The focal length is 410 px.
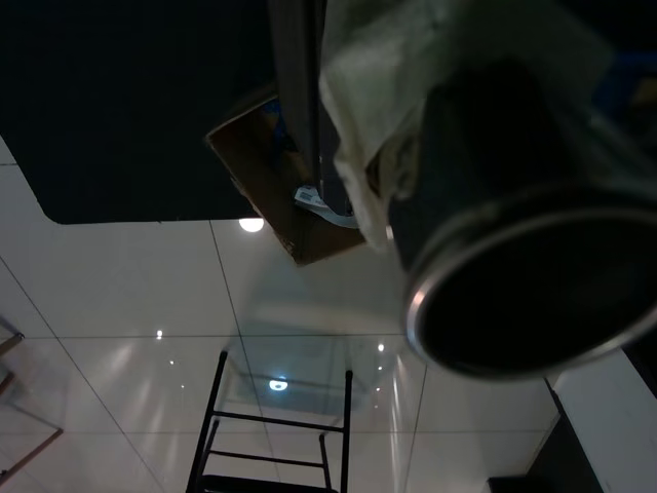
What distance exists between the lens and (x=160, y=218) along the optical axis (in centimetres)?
83.1

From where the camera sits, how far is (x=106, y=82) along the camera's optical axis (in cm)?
65.1

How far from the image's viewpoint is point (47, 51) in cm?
62.3

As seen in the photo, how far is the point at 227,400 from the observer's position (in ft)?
3.886

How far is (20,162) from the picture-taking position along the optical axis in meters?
0.748

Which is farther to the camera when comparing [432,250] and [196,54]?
[196,54]

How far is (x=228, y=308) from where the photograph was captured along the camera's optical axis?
100.4 cm

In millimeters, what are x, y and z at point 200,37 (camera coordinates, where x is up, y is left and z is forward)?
(324, 193, 608)

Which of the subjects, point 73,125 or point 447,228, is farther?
point 73,125

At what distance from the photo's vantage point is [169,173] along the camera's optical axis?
756 millimetres

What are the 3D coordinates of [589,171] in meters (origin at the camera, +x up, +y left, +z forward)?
(0.020, -0.065, 0.098)

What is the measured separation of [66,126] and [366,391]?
3.078 feet

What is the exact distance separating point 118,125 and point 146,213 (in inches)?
7.41

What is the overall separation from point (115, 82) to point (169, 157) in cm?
14.5

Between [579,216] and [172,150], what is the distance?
73.6 cm

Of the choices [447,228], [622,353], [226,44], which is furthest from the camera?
[622,353]

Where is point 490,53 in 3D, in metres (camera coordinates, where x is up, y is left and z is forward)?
(0.059, -0.048, 0.119)

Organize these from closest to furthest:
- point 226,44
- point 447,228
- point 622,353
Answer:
1. point 447,228
2. point 226,44
3. point 622,353

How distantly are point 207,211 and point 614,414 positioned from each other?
3.005ft

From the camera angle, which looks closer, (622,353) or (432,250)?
(432,250)

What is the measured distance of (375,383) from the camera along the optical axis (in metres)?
1.109

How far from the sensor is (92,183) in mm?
775

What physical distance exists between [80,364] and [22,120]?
71.3 centimetres
